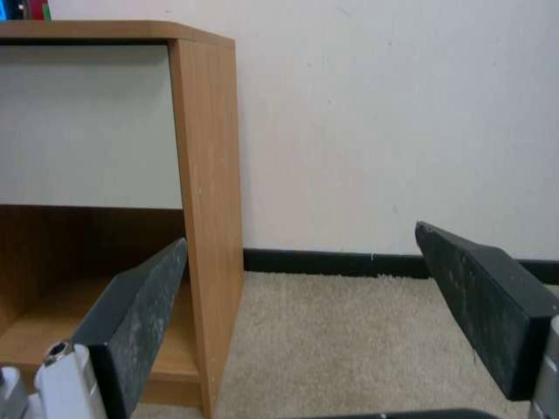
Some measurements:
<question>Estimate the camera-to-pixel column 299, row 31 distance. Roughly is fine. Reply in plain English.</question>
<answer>60 cm, roughly.</answer>
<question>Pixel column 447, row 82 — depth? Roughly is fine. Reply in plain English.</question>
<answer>That's 61 cm.</answer>
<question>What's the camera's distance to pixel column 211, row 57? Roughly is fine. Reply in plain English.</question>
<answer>Somewhere near 42 cm.</answer>
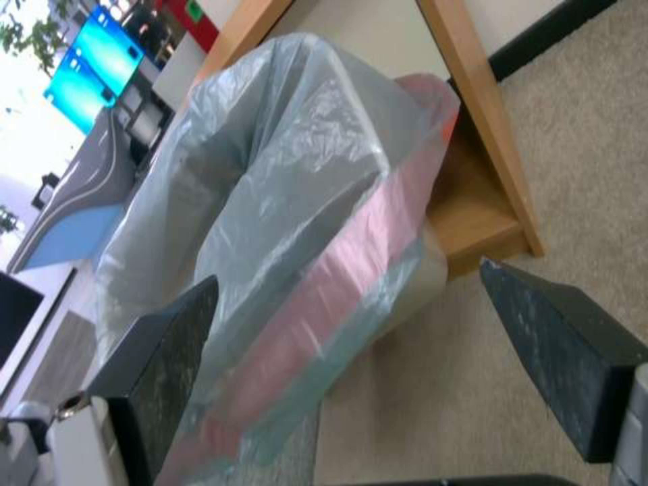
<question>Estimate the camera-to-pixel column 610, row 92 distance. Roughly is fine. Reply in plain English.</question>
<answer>51 cm, roughly.</answer>
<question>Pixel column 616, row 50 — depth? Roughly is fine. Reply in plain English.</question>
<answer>That's 53 cm.</answer>
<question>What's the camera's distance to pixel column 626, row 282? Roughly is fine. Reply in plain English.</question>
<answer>Somewhere near 39 cm.</answer>
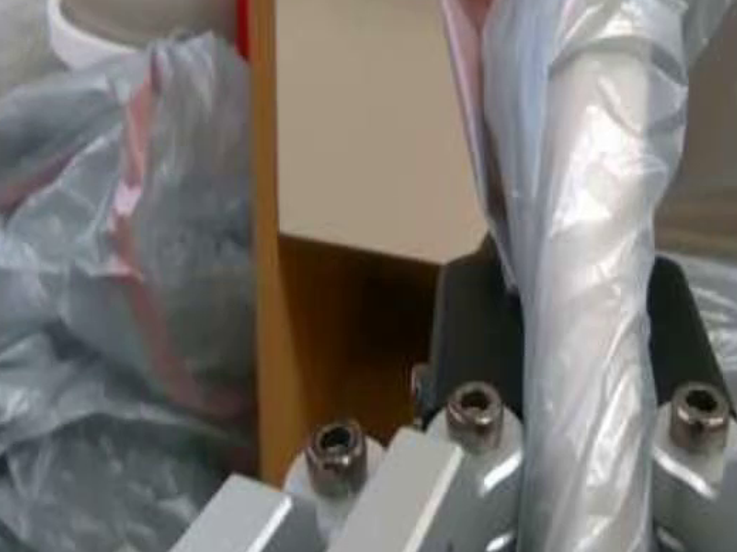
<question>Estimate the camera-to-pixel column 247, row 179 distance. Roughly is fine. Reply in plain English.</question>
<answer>52 cm, roughly.</answer>
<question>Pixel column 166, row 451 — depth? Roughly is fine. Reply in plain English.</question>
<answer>That's 48 cm.</answer>
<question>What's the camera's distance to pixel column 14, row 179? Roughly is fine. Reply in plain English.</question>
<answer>Somewhere near 71 cm.</answer>
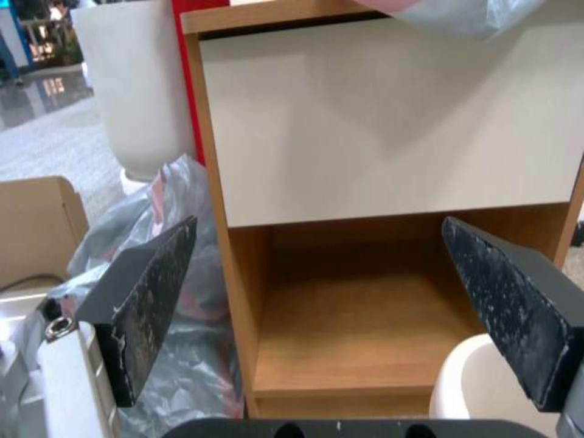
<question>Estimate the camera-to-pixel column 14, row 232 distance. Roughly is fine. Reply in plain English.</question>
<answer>68 cm, roughly.</answer>
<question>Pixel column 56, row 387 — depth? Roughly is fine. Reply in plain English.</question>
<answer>That's 6 cm.</answer>
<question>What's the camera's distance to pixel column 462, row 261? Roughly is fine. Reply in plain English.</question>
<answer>Somewhere near 11 cm.</answer>
